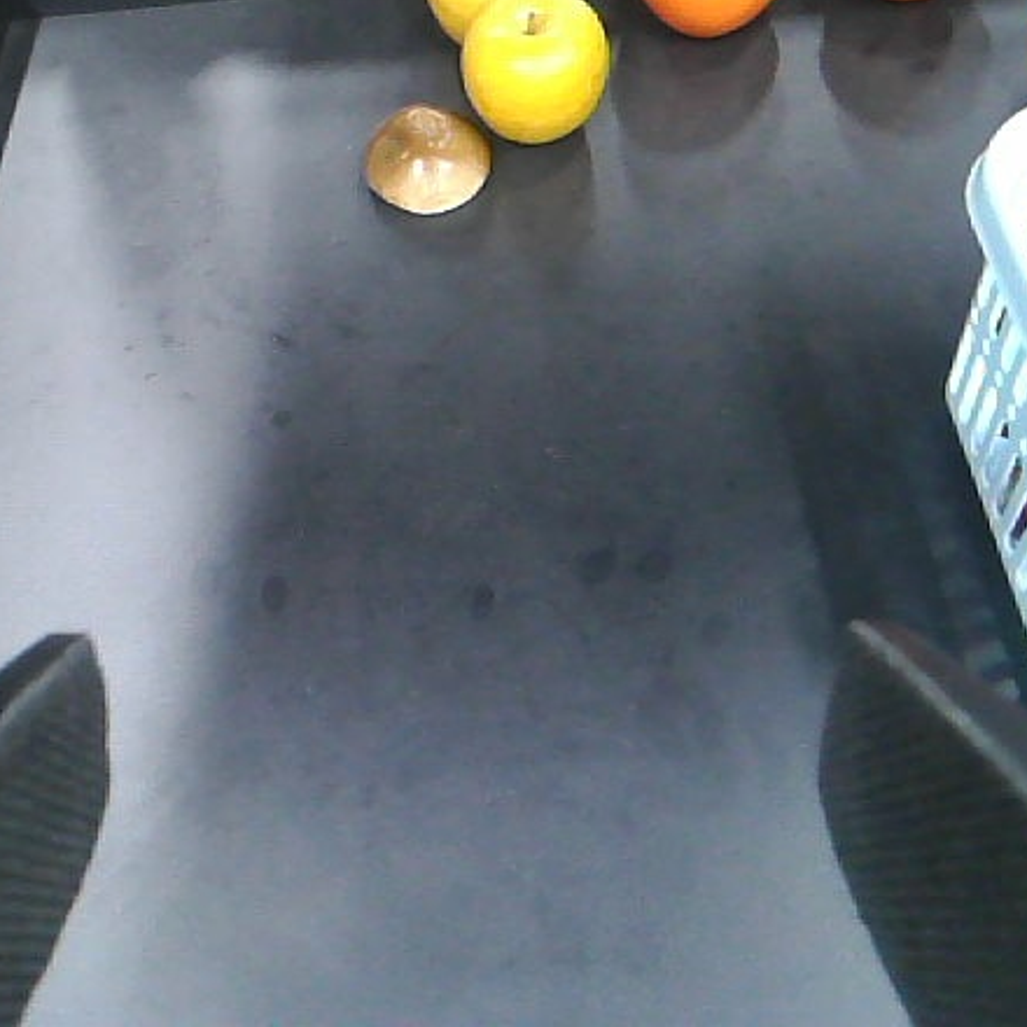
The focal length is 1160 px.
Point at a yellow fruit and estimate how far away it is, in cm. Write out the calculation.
Pixel: (535, 52)
Edge pixels: (463, 66), (608, 66)
Size in the image = 608 - 463 = 145 px
Actual size ~ 7.7 cm
Distance from the camera = focal length * actual size / size in the image = 1160 * 7.7 / 145 = 61.6 cm
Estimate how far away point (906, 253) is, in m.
0.588
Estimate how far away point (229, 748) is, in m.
0.466
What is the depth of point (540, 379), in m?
0.562
